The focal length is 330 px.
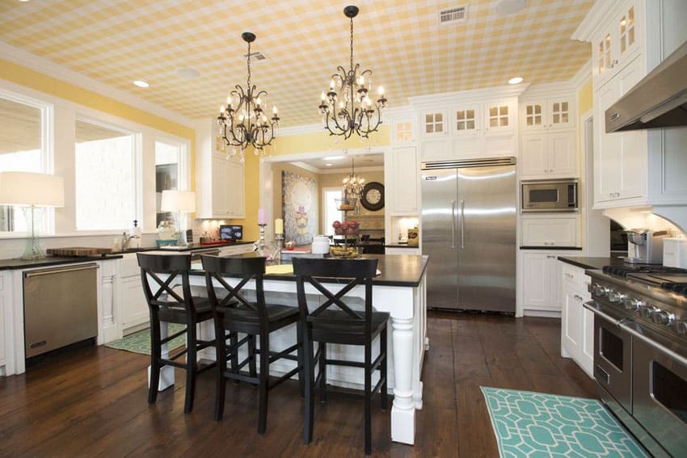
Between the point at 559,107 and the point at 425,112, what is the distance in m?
1.66

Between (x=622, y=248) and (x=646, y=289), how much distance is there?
2.87m

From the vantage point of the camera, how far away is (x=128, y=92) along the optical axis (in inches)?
167

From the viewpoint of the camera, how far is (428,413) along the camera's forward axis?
208 cm

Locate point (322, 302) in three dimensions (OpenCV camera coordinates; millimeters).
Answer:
(-149, 511, 2320)

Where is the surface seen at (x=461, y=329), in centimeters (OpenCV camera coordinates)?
(134, 114, 378)

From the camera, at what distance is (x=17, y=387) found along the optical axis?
241cm

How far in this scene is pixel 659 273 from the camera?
6.12ft

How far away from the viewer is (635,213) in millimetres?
2537

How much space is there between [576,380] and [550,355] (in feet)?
1.70

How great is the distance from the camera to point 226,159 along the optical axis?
18.4ft

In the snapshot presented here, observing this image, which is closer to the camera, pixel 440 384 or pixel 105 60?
pixel 440 384

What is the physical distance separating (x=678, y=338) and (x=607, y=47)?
2.37 metres

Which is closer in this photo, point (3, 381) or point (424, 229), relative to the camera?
point (3, 381)

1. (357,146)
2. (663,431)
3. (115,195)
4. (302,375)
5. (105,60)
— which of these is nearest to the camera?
(663,431)

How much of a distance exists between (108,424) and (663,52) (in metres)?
4.03

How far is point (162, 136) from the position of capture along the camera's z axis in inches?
190

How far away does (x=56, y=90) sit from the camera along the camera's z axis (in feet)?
11.6

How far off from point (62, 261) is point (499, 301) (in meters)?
4.79

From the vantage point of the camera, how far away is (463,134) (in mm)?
4512

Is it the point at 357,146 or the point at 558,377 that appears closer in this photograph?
the point at 558,377

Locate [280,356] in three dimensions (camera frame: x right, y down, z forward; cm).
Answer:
(-37, 75, 196)

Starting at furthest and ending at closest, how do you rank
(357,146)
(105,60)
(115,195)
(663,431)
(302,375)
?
(357,146), (115,195), (105,60), (302,375), (663,431)
